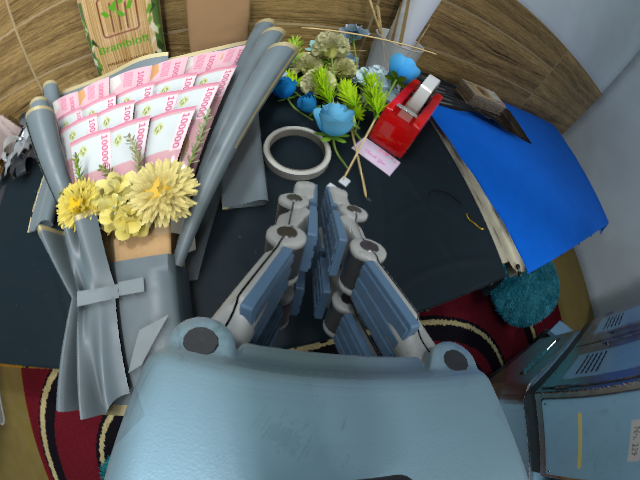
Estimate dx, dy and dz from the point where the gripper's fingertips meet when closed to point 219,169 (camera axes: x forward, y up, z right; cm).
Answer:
(7.0, 6.1, -8.8)

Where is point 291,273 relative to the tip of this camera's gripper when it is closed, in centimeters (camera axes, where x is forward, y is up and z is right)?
(-5.3, -1.6, -0.7)

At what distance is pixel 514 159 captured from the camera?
0.475 m

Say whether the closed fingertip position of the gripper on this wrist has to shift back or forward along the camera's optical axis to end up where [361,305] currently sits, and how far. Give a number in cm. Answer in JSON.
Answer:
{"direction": "back", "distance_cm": 5.8}

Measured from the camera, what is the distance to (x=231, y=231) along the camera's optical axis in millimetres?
279

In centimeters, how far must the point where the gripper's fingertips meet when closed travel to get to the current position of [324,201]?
2.0

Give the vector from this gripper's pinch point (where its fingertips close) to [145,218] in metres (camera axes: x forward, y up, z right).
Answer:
(0.034, 0.014, -0.143)

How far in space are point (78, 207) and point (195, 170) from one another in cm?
13.3

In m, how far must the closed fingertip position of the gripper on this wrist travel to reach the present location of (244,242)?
0.151

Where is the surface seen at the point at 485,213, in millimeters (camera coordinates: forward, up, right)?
(386, 46, 288)

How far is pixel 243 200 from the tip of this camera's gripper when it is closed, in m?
0.168

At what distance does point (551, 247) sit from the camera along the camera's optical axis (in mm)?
388

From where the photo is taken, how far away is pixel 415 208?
0.346 meters

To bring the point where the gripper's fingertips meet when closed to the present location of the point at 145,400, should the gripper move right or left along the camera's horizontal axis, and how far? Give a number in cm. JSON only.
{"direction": "left", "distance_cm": 2.7}

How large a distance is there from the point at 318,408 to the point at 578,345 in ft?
2.246

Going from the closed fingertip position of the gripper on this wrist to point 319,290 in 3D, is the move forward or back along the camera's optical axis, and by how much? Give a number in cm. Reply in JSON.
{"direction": "back", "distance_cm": 2.9}

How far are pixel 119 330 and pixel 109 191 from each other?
0.117m

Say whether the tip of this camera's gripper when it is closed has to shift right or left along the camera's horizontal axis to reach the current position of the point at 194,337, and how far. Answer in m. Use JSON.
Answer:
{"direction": "left", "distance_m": 0.023}

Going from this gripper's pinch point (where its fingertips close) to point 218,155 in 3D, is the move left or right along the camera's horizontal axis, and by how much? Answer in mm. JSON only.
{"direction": "left", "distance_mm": 90}

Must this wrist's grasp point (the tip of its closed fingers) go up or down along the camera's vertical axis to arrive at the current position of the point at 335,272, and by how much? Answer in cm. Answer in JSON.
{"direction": "down", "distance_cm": 1.8}
